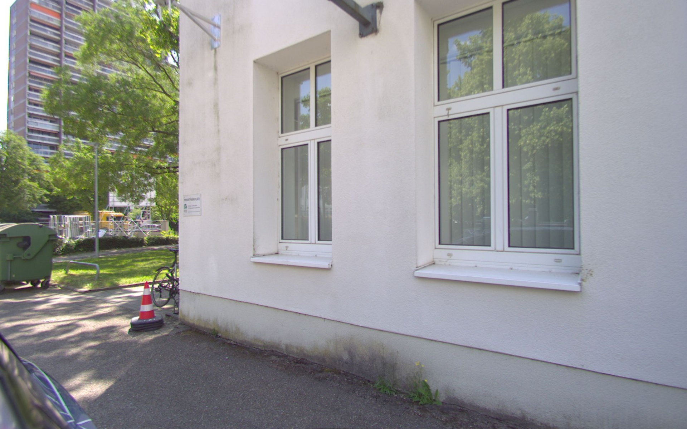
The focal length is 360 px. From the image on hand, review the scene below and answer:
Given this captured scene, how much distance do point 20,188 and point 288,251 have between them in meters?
52.6

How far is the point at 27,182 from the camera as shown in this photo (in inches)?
1644

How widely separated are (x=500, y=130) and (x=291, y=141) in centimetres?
231

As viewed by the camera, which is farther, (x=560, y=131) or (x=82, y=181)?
(x=82, y=181)

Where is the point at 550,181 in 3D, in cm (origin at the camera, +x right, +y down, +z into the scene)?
(191, -28, 321)

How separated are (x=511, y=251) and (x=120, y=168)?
21.4 meters

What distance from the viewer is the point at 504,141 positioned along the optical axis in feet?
9.59

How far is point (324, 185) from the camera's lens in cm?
420

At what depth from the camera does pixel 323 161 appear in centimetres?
419

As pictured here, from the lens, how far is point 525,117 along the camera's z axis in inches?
122

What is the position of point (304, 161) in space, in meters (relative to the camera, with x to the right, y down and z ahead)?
(-0.46, -0.70, 4.90)

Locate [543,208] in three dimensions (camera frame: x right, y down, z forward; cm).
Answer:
(186, -5, 323)

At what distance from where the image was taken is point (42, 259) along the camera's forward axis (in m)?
7.81

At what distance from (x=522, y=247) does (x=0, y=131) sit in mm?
59546

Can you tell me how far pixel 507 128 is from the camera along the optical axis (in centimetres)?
338

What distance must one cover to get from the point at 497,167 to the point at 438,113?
2.69 ft

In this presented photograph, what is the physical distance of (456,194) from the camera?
3246mm

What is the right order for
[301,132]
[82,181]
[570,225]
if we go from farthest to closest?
[82,181]
[301,132]
[570,225]

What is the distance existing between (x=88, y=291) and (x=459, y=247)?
7.68 meters

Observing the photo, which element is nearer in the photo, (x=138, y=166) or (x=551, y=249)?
(x=551, y=249)

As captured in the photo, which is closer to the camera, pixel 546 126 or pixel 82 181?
pixel 546 126

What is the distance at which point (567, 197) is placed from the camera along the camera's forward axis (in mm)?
3155

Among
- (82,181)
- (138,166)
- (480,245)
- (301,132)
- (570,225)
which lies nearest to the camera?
(570,225)
